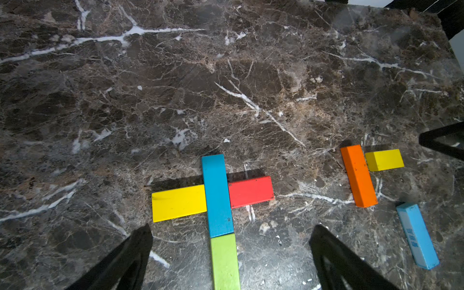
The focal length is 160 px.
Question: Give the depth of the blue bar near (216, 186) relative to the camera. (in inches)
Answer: 7.9 inches

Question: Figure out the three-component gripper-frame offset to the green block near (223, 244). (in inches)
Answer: left by 0.2 inches, down by 3.9 inches, forward by 2.2 inches

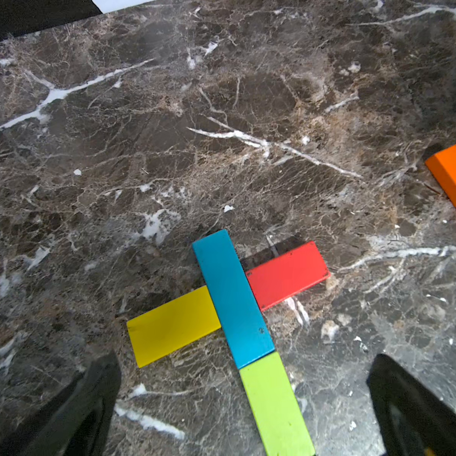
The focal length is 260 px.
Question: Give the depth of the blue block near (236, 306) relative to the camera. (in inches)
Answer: 7.2 inches

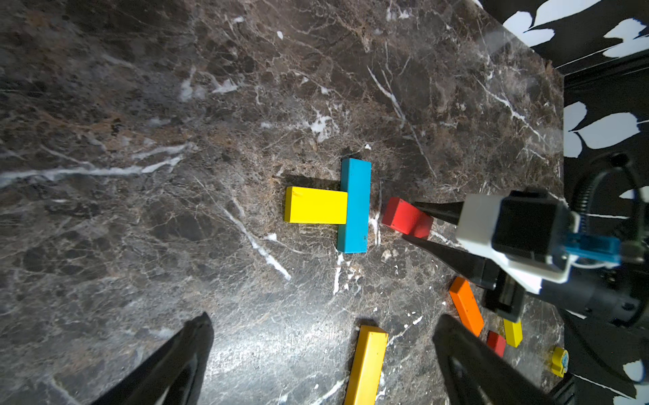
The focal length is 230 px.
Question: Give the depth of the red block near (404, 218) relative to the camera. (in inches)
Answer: 9.4 inches

